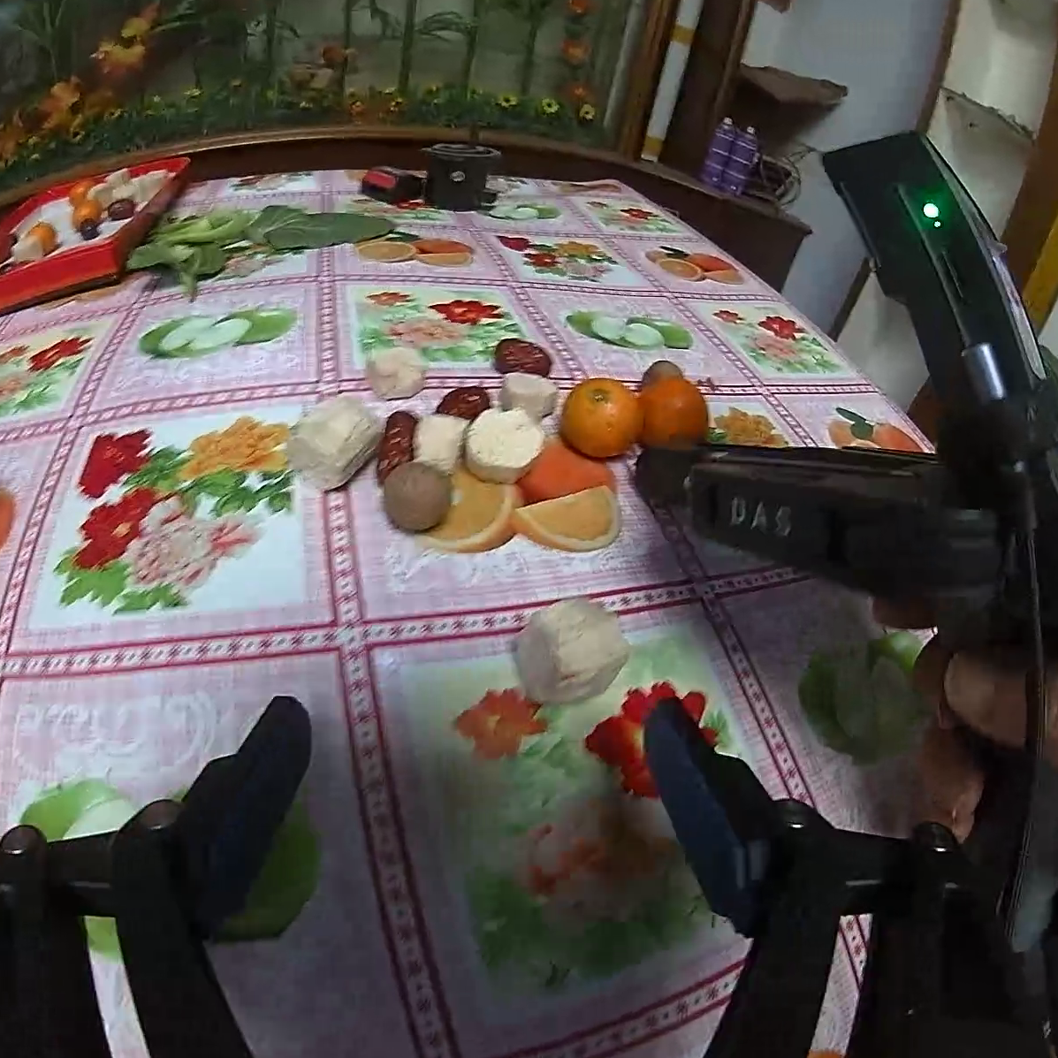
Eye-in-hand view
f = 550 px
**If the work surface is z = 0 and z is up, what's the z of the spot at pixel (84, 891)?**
3.4 centimeters

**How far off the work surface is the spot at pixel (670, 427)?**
1.6 centimeters

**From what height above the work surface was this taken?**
11.7 centimeters

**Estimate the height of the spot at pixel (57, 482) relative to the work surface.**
0.0 centimeters

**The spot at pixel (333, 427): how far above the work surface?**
2.0 centimeters

